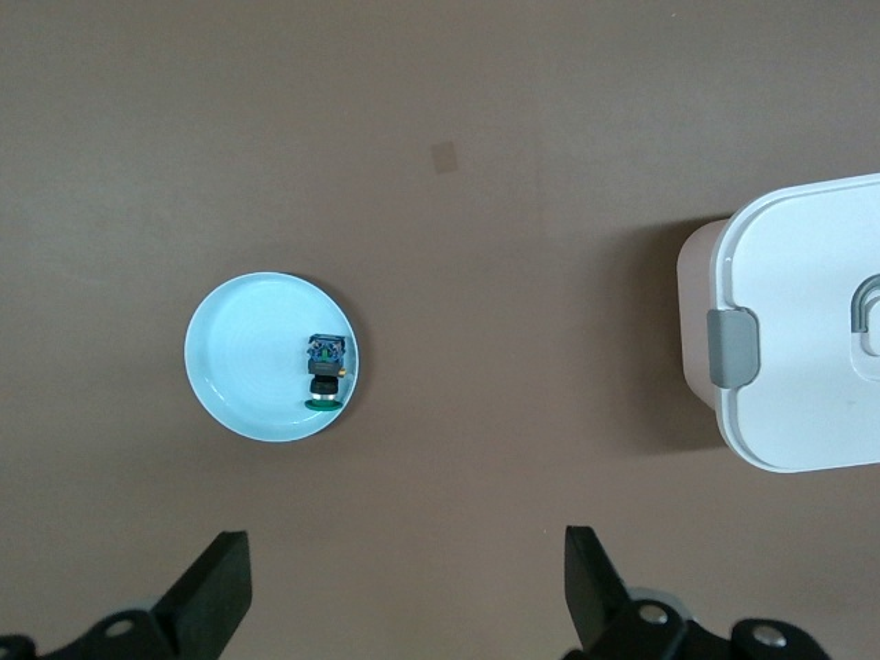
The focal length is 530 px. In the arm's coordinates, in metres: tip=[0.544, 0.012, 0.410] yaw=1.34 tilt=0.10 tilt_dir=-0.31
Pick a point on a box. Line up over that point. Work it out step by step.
Box: at (796, 344)
Where the gripper would land: (437, 319)
Offset right in the picture ≈ 0.290 m
Offset up in the picture ≈ 0.000 m
Picture right, in the arm's axes = (cos(yaw), sin(yaw)) = (cos(1.34), sin(1.34)) = (0.229, 0.973)
Picture up, in the arm's axes = (-sin(yaw), cos(yaw)) = (-0.973, 0.229)
Move = offset right × picture right + offset up × picture up = 0.290 × (0.229, 0.973) + 0.000 × (-0.973, 0.229) = (0.066, 0.282) m
Goal = tip + move = (0.544, 0.012) + (0.066, 0.282) = (0.610, 0.294) m
Distance to move = √(0.066² + 0.282²) = 0.290 m
Lined up before the move (within 0.02 m)? 0.290 ≥ 0.02, so no
